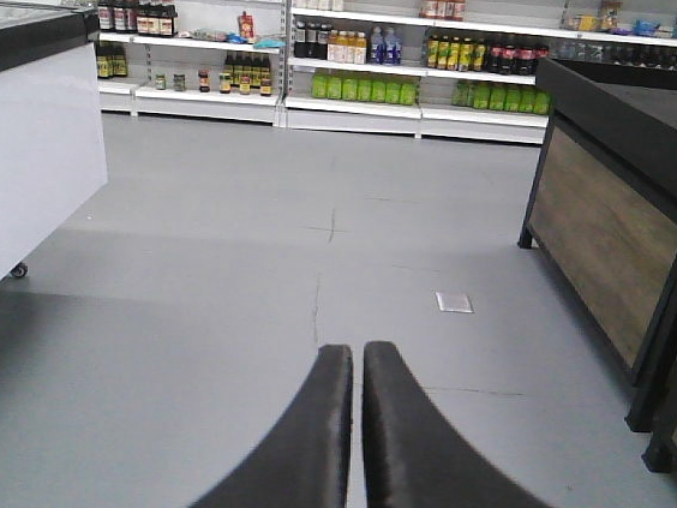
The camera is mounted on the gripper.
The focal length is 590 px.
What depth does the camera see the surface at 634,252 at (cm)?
Somewhere near 156.9 cm.
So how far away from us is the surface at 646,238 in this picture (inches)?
Close to 59.5 in.
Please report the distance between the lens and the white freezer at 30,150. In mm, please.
Around 1407 mm.
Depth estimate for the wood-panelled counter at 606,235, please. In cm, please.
About 172.7 cm from the camera.
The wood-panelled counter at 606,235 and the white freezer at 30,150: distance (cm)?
Roughly 154.3 cm in a straight line.
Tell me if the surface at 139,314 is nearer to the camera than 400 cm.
Yes
